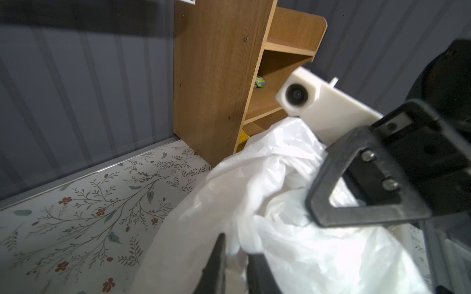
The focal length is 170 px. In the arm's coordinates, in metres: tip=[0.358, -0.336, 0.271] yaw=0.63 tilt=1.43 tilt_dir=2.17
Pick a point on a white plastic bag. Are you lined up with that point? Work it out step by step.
White plastic bag: pixel (314, 257)
Where the gripper would land if lowered vertically: (234, 242)
Offset right in the picture ≈ 0.039 m
Offset up in the picture ≈ -0.010 m
Picture right, in the arm's axes = (cos(yaw), sin(yaw)) = (cos(0.63), sin(0.63)) = (0.808, 0.589)
Picture up, in the arm's axes = (-sin(yaw), cos(yaw)) = (-0.589, 0.808)
Move = offset right × picture right + offset up × picture up = 0.039 × (0.808, 0.589) + (-0.010) × (-0.589, 0.808) = (0.037, 0.015) m
New position = tip + move = (0.358, -0.336) + (0.037, 0.015) = (0.395, -0.321) m
Length of the move = √(0.037² + 0.015²) = 0.040 m
Lined up (within 0.02 m)? 0.040 ≥ 0.02, so no
